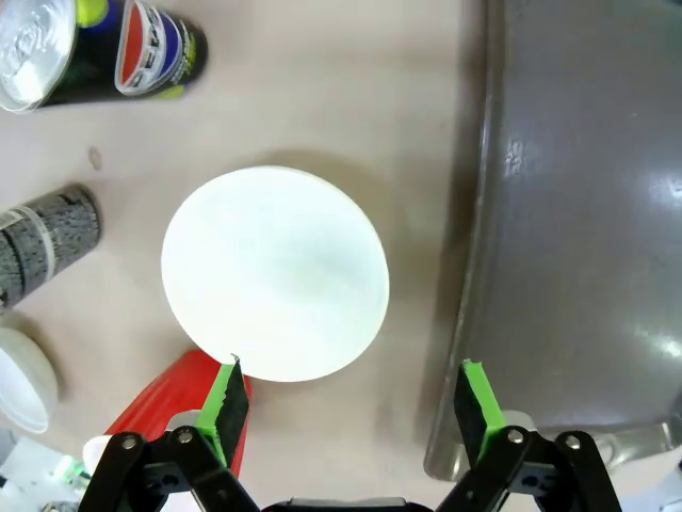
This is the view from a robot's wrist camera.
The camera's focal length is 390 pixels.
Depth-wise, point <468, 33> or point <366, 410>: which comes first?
point <468, 33>

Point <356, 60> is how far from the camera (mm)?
182

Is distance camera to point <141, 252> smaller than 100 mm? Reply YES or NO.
NO

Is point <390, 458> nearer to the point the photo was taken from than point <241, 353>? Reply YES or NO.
NO

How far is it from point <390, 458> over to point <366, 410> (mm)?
61

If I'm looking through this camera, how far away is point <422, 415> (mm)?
268

